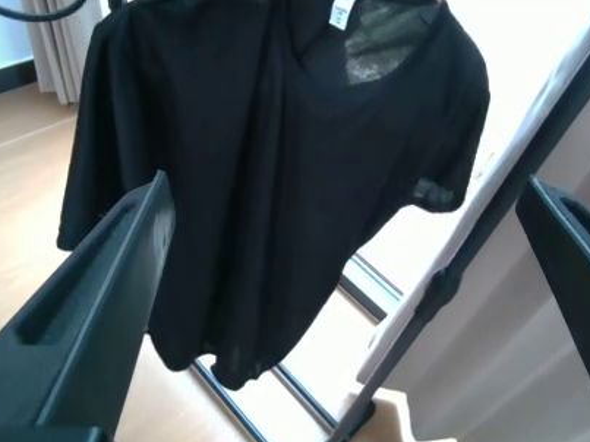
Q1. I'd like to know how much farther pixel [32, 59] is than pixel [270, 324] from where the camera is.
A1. 41.7 inches

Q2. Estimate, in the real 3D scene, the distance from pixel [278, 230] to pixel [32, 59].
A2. 64.6 inches

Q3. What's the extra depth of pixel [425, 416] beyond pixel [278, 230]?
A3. 26.1 inches

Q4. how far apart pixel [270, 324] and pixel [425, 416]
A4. 28.9 inches

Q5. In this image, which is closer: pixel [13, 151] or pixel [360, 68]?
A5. Pixel [360, 68]

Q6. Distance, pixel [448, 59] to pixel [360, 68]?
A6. 3.3 inches

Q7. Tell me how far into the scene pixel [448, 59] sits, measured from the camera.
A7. 17.2 inches

